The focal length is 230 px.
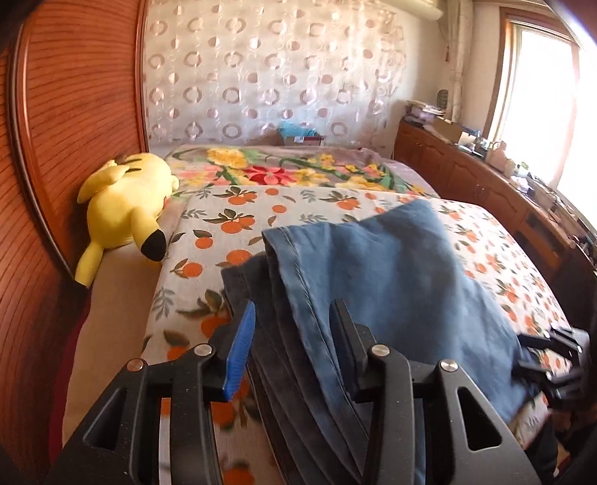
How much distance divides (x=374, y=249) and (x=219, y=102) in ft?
6.321

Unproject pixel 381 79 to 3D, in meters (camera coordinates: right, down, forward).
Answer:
(0.747, -1.448, 1.626)

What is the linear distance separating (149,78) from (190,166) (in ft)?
4.118

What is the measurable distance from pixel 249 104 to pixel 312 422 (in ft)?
6.552

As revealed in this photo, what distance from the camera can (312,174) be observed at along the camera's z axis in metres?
1.040

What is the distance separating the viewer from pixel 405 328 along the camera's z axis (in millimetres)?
123

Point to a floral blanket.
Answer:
(290, 168)

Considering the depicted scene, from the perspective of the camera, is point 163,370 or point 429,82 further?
point 429,82

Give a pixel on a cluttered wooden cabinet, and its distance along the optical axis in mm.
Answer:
(469, 165), 1289 mm

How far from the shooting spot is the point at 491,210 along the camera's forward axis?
3.757 feet

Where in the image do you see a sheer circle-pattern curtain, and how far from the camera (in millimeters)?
[267, 69], 1472 millimeters

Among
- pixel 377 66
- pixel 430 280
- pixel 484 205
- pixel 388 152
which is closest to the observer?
pixel 430 280

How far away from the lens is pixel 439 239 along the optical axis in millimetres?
171

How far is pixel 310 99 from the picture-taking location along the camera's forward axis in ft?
5.621

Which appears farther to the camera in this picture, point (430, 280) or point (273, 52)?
point (273, 52)

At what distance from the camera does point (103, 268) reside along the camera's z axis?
418 mm

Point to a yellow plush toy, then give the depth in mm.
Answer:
(126, 206), 423 mm

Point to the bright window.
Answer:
(545, 100)

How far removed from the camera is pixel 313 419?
0.094 m

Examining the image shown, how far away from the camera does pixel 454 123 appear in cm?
150.6

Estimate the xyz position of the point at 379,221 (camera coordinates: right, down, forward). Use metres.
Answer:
(0.067, -0.017, 0.185)

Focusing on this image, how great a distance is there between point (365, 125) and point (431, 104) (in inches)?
32.68
